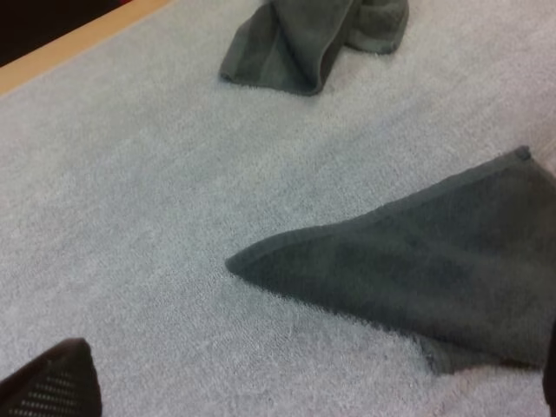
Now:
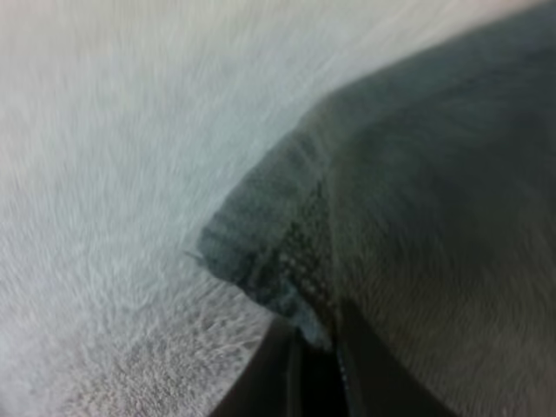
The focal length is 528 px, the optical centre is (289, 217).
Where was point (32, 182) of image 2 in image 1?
[161, 277]
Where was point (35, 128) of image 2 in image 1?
[159, 235]
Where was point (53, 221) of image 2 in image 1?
[181, 306]
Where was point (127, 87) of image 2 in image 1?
[230, 200]
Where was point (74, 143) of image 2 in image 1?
[192, 244]
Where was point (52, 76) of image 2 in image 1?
[169, 195]
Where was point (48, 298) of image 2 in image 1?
[183, 369]
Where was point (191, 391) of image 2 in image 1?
out of view
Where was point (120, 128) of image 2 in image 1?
[228, 230]
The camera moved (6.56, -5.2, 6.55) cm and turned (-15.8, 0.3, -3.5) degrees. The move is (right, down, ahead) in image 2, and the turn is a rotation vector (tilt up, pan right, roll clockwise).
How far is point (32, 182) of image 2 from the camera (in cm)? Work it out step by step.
Match in image 1: (161, 277)
Lens distortion: small
Without the rotation = (161, 277) rotated by (15.8, -0.3, 3.5) degrees = (158, 122)
Disparity in x = 158 - 32 = 126 px
Pixels from centre = 158 - 289 = -131 px
Depth = (focal length · move right - pixels from centre · move ahead) / disparity = (528 · 6.56 - (-131) · 6.55) / 126 = (3463.68 - (-858.05)) / 126 = 4321.73 / 126 = 34.3 cm
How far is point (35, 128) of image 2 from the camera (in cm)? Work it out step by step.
Match in image 1: (159, 235)
Lens distortion: small
Without the rotation = (159, 235) rotated by (15.8, -0.3, 3.5) degrees = (156, 78)
Disparity in x = 156 - 35 = 121 px
Pixels from centre = 156 - 289 = -133 px
Depth = (focal length · move right - pixels from centre · move ahead) / disparity = (528 · 6.56 - (-133) · 6.55) / 121 = (3463.68 - (-871.15)) / 121 = 4334.83 / 121 = 35.8 cm
